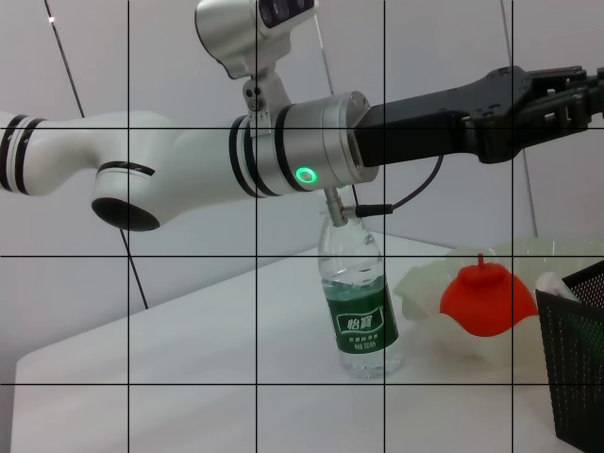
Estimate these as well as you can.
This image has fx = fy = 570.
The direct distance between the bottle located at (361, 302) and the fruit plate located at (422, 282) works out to 5 in.
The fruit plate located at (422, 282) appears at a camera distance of 24 in.
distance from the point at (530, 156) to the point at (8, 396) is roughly 31 in
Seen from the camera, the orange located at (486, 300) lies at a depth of 20 in.
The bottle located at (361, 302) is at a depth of 20 in.
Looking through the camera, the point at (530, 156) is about 26 in away.
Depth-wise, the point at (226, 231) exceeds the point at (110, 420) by 15 in.
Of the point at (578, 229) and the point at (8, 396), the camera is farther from the point at (8, 396).
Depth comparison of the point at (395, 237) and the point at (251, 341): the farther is the point at (395, 237).
